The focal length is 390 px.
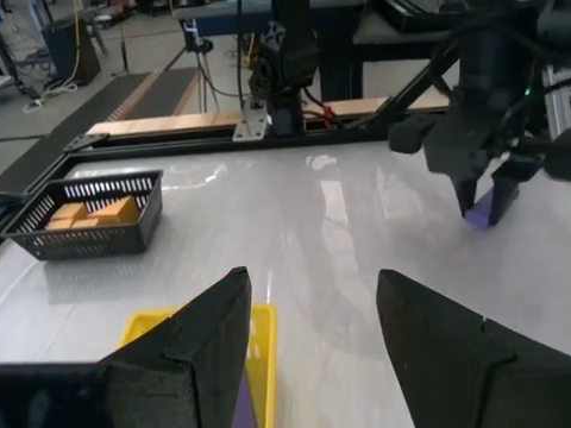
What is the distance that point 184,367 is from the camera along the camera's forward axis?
5.6 centimetres

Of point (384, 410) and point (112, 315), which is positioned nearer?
point (384, 410)

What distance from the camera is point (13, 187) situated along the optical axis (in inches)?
104.03

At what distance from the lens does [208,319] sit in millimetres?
73

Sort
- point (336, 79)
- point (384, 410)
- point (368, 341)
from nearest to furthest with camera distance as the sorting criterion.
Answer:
point (384, 410) → point (368, 341) → point (336, 79)

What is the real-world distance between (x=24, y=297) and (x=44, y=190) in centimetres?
16.1

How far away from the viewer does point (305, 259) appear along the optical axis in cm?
43.6

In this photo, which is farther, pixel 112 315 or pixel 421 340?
pixel 112 315

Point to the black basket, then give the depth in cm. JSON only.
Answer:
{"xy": [87, 220], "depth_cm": 48.4}

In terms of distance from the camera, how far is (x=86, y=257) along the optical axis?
466 mm

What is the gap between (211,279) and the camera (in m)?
0.425

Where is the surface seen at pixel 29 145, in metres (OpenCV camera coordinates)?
(-2.164, -0.577, 3.201)

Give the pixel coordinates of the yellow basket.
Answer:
(263, 348)

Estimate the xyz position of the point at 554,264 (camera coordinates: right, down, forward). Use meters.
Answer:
(0.276, 0.052, 0.393)

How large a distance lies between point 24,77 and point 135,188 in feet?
17.793

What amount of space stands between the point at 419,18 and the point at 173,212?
0.789 metres

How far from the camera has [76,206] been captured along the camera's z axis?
1.690 ft

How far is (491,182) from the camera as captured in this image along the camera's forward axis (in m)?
0.513

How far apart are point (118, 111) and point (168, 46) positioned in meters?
2.077
